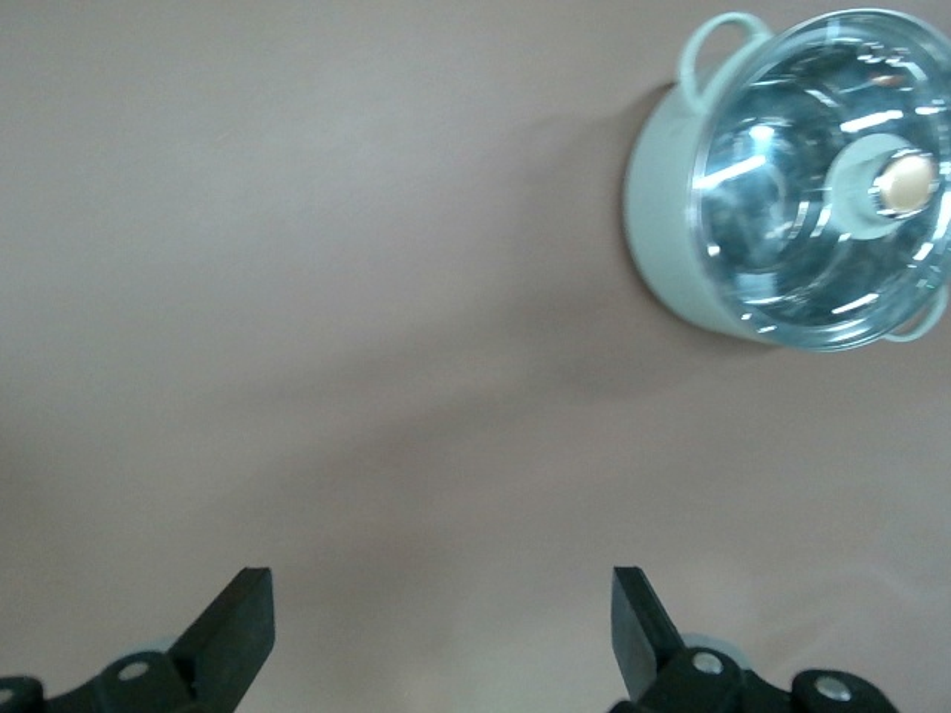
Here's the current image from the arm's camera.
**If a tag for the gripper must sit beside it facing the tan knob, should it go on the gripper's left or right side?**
Right

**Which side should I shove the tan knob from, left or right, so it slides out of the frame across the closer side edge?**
Left

